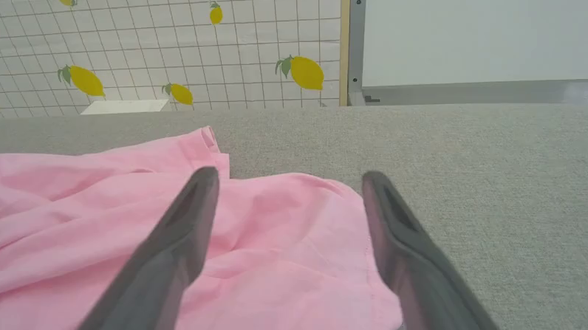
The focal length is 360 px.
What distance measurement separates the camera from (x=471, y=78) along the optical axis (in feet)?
3.405

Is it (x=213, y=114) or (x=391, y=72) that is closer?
(x=213, y=114)

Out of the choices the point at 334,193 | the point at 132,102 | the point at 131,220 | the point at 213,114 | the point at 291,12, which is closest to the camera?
the point at 131,220

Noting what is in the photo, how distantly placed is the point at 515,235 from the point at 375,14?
2.744ft

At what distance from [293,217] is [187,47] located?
29.88 inches

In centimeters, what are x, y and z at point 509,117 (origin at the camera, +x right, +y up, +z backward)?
(21.6, 4.8, -37.3)

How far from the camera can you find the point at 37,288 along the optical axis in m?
0.181

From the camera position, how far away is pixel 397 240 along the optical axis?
8.5 centimetres

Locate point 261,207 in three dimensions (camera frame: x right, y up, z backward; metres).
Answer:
(-0.020, -0.027, -0.228)

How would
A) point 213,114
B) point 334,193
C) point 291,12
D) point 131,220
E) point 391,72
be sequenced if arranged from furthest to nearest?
1. point 391,72
2. point 291,12
3. point 213,114
4. point 334,193
5. point 131,220

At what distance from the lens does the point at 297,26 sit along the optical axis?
2.691 ft

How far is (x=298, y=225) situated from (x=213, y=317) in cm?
7.2

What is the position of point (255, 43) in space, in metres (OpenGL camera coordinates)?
(-0.089, 0.289, -0.850)

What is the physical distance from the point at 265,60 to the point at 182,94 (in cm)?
24.5

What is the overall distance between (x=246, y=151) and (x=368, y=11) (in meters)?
0.759

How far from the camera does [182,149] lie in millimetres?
302

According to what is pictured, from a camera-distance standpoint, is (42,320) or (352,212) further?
(352,212)

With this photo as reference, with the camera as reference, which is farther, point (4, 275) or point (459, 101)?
point (459, 101)

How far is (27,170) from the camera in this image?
0.258m

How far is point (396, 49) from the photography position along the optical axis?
39.33 inches

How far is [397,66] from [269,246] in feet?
3.051

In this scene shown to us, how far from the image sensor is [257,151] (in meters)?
0.337

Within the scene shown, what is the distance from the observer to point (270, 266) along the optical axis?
0.198 m
